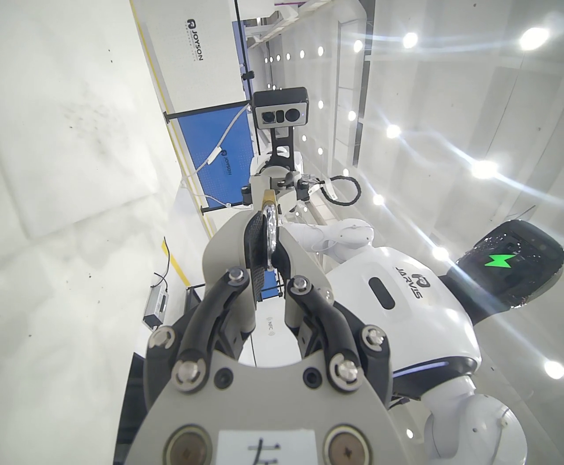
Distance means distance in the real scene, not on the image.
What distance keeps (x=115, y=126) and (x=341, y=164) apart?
5921mm

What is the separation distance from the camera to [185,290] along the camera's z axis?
7.213 feet

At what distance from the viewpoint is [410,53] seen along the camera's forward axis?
319.7cm

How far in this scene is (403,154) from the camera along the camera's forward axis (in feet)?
12.664

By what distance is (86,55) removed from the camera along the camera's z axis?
24.8 centimetres

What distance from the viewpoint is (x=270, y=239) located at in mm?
113

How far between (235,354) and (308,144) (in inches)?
278.55

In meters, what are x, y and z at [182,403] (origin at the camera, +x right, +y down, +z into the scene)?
(-0.025, 0.046, 0.054)

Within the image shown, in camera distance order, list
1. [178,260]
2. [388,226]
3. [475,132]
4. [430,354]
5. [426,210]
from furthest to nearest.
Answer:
1. [388,226]
2. [426,210]
3. [475,132]
4. [178,260]
5. [430,354]

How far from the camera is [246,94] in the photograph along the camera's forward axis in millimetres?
2678

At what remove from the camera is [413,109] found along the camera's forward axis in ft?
11.328

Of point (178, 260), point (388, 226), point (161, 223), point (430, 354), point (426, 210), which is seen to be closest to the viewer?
point (430, 354)

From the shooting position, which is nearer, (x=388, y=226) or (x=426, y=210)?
(x=426, y=210)

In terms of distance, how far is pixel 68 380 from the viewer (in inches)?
6.29

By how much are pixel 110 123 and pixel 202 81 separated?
277.7cm

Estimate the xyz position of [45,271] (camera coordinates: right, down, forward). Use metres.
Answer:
(-0.189, 0.032, 0.161)

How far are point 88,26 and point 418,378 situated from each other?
0.751m

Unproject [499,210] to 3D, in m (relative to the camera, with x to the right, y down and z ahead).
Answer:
(3.124, -0.307, 2.713)

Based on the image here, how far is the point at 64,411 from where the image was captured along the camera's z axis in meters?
0.148

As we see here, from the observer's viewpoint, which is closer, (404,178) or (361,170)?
(404,178)

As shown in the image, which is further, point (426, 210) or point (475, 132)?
point (426, 210)

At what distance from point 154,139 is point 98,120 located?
0.697 feet

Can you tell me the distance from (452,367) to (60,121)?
64.1 cm
